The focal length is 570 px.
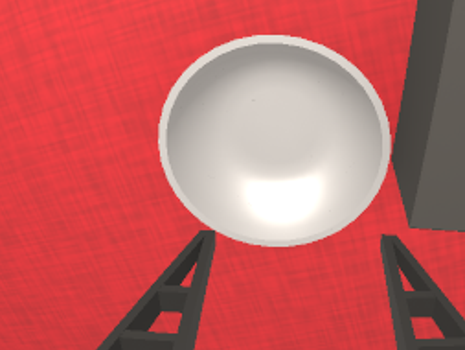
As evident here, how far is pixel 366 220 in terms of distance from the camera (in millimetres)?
251

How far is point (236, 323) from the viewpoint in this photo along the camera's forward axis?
289mm

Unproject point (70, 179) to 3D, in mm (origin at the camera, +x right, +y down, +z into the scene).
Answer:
(-75, 2, 261)

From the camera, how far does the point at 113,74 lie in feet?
0.767

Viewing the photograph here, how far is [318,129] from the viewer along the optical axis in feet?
0.752

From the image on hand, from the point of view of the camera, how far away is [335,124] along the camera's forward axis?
0.226 m

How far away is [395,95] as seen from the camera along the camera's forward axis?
22.2 cm

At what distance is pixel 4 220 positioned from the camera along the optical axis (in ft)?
0.910

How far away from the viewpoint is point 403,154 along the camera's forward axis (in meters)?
0.209

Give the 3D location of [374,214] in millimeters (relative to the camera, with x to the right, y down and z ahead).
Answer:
(63, 18, 249)

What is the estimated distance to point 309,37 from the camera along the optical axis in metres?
0.216
